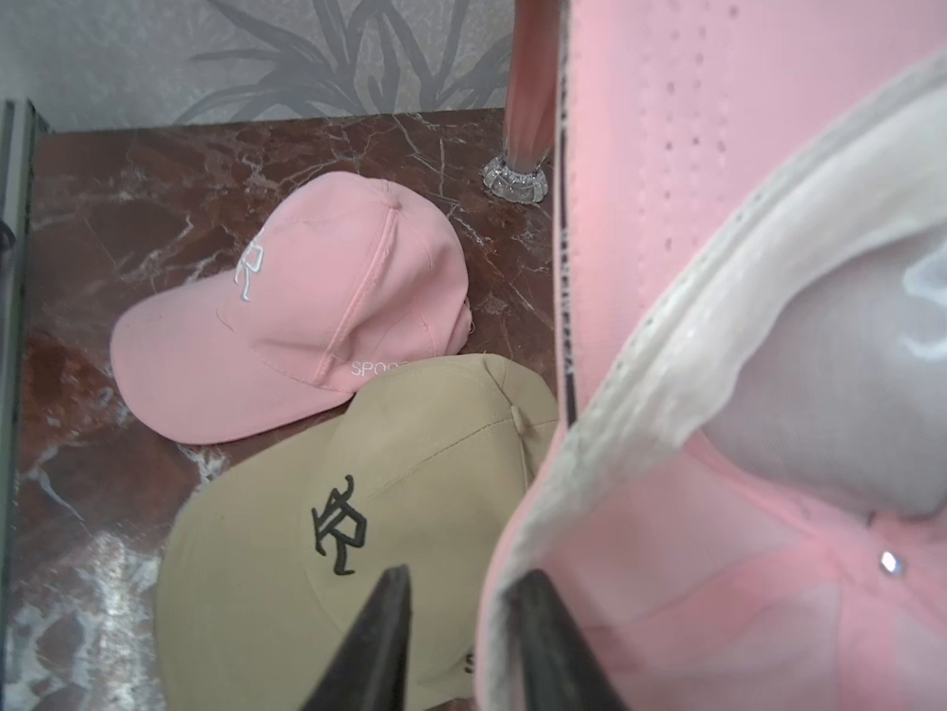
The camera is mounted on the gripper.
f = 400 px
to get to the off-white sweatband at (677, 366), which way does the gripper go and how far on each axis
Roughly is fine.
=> 4 centimetres to the right; 5 centimetres up; 0 centimetres forward
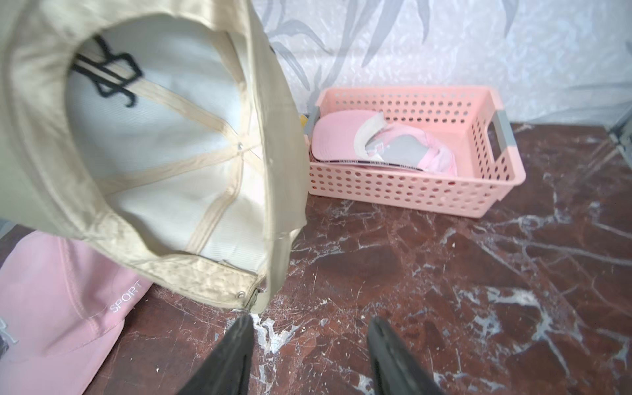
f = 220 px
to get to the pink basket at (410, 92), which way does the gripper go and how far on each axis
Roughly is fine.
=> 19 centimetres to the right; 7 centimetres up; 39 centimetres forward
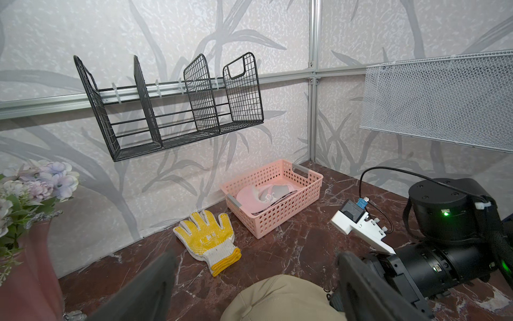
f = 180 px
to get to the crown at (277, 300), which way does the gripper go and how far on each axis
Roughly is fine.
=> 3 centimetres to the right; 19 centimetres down; 8 centimetres forward
